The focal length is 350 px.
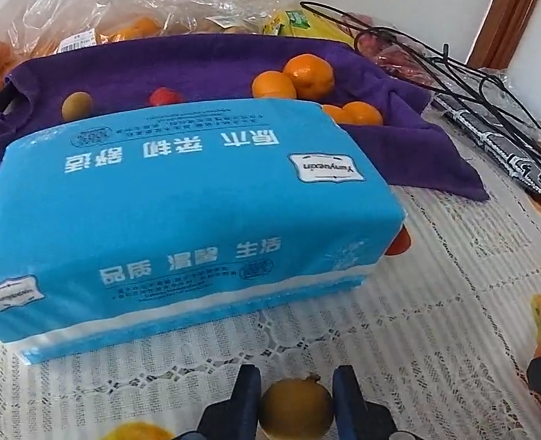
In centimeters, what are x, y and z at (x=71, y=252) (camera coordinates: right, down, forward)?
(-5.6, 0.7, 8.5)

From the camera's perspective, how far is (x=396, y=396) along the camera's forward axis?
12.2 cm

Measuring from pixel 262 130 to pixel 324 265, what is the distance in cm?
5.7

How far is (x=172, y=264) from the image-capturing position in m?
0.098

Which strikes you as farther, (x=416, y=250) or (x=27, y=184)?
(x=416, y=250)

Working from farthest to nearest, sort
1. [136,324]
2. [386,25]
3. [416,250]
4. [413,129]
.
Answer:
[386,25], [413,129], [416,250], [136,324]

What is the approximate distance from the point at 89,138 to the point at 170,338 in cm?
8.5

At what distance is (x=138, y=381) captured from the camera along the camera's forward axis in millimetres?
114

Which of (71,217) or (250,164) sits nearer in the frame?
(71,217)

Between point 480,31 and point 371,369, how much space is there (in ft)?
2.249

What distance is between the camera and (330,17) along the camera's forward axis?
383mm

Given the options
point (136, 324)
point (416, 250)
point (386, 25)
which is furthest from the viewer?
point (386, 25)

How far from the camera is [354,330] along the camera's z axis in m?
0.143

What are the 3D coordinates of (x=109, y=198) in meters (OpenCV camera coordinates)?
(-0.049, -0.008, 0.098)

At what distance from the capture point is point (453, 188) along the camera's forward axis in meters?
0.232

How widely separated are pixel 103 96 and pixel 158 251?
0.785ft

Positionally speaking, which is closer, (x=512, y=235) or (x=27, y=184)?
(x=27, y=184)

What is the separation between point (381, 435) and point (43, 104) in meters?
0.337

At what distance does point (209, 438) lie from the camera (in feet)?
0.240

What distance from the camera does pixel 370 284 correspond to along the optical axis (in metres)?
0.162

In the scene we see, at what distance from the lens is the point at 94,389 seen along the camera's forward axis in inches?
4.29

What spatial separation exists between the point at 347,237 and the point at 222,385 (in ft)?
0.235

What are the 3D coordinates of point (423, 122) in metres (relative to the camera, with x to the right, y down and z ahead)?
(0.107, -0.074, 0.226)
